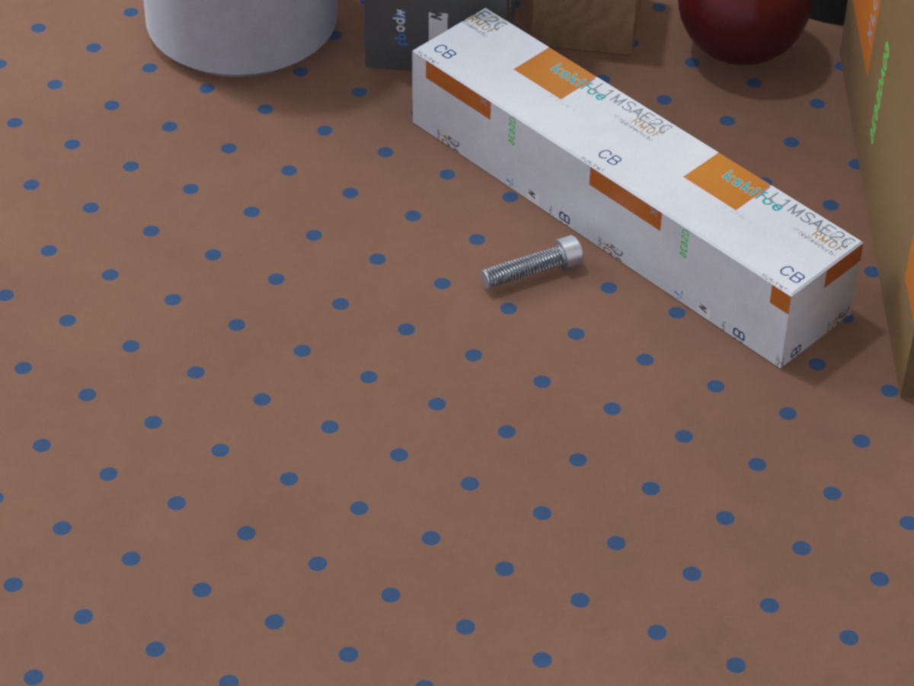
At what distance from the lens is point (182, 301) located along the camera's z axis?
89.9 cm

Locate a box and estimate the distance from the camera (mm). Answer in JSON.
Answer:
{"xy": [637, 186], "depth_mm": 891}

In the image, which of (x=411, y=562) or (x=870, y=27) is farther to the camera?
(x=870, y=27)

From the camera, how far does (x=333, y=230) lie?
929 mm

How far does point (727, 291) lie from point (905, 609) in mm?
145

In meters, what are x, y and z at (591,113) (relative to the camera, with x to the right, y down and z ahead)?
(0.053, -0.090, 0.921)

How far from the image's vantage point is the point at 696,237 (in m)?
0.874

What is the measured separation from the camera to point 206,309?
896 mm

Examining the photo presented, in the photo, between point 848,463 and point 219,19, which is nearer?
point 848,463

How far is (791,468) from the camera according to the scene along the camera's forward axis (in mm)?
842

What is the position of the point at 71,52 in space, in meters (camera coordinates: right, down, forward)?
(-0.166, -0.125, 1.008)

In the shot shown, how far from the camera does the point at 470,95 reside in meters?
0.935

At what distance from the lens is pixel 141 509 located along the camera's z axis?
82.5 centimetres

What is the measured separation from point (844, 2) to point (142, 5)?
0.307m

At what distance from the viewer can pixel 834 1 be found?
3.345ft

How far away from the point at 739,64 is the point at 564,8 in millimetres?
78

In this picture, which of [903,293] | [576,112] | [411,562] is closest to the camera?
[411,562]

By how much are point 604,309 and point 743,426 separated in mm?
77
